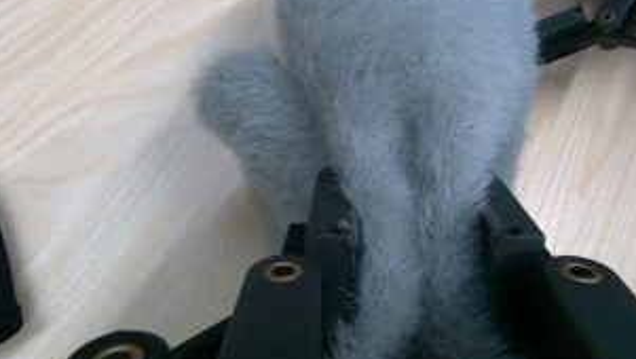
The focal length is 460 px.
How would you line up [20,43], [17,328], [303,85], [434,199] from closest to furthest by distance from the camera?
1. [434,199]
2. [303,85]
3. [17,328]
4. [20,43]

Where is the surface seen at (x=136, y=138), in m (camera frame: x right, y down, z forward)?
(-0.066, -0.015, 0.176)

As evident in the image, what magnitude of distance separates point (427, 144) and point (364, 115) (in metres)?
0.015

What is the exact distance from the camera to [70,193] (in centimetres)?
16.5

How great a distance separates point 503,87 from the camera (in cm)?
9.6

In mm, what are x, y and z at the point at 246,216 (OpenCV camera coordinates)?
(-25, 13, 170)

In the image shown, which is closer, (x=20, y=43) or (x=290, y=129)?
(x=290, y=129)

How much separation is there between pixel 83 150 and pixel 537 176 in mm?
183

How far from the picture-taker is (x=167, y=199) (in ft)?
0.554

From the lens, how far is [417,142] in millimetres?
93

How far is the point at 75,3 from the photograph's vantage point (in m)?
0.194

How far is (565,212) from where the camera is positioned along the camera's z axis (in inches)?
7.52

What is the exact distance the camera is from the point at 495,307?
8.2cm

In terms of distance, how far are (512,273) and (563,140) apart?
0.154 metres

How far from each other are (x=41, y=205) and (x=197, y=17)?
9.6 cm

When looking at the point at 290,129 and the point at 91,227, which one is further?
the point at 91,227

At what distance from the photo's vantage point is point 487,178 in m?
0.091

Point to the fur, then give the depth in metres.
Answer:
(413, 45), 0.097 metres
